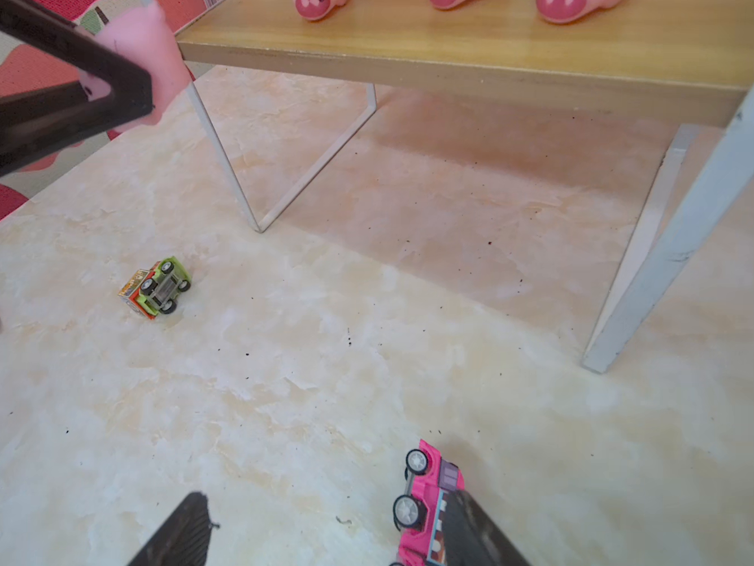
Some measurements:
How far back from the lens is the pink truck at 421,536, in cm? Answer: About 17.7 cm from the camera.
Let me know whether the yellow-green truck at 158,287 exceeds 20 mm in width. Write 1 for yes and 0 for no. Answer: 1
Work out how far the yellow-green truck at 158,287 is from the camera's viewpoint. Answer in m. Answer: It's roughly 0.327 m from the lens.
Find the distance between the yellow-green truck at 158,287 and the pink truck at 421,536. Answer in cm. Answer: Around 26.5 cm.
